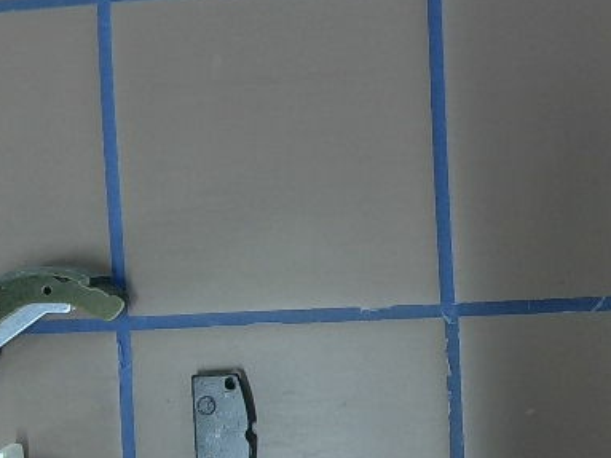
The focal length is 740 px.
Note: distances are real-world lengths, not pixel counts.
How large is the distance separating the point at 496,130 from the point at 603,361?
0.580 ft

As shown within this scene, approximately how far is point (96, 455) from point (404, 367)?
23.8 cm

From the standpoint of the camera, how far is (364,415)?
52.0 centimetres

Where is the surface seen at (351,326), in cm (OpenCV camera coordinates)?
(3.3, 6.9, 52.3)

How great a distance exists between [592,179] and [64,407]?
1.364 ft

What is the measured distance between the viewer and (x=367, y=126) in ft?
1.724

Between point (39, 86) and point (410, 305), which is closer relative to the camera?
point (410, 305)

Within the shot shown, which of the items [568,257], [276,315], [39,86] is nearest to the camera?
[568,257]

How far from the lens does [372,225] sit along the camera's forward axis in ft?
1.716

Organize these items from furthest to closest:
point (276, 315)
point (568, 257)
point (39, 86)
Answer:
point (39, 86) → point (276, 315) → point (568, 257)

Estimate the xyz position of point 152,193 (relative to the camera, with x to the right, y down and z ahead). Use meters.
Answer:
(-0.110, -0.025, 0.553)

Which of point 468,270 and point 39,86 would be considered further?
point 39,86

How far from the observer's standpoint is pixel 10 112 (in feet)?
1.884

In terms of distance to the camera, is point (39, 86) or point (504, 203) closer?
point (504, 203)

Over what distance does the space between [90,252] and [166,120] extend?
112 millimetres

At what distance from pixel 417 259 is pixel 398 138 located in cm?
8.6

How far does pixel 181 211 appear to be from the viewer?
549 millimetres

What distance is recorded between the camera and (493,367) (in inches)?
19.85

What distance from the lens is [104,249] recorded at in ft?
1.832

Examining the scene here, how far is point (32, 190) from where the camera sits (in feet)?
1.869

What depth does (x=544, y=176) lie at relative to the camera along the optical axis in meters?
0.502

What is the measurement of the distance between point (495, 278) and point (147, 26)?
30.8cm

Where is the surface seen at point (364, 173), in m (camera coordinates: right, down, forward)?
(0.042, -0.039, 0.525)
